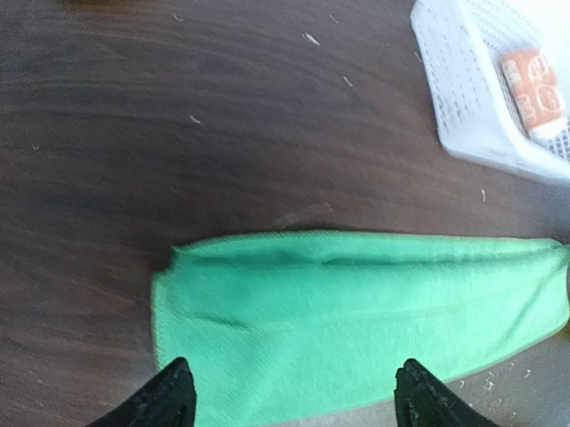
Which side, right or left, should the arm veer to deliberately nudge the basket at (x=464, y=36)?
=> Right.
If a pan meant to centre the basket at (x=464, y=36) went the wrong way, which edge of the view would the basket at (x=464, y=36) drift toward, right or left?
=> Right.
